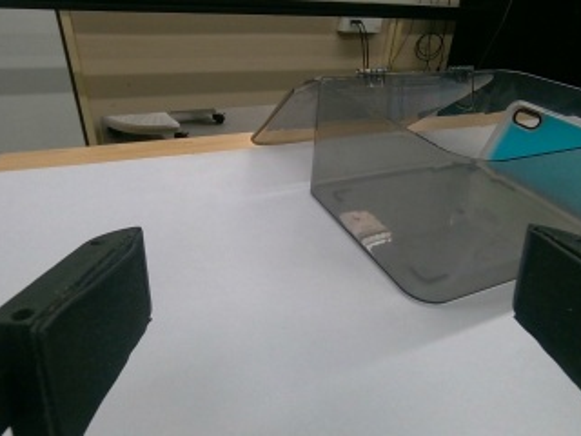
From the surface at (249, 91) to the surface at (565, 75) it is 39.2 in.
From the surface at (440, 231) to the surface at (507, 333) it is 3.0 in.
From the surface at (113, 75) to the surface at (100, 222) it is 44.8 in.
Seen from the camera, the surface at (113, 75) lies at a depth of 49.1 in.
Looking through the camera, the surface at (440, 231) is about 8.4 in away.
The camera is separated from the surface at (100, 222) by 11.5 in.
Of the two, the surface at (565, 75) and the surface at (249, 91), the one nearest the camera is the surface at (565, 75).
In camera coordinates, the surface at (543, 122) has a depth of 14.5 in.
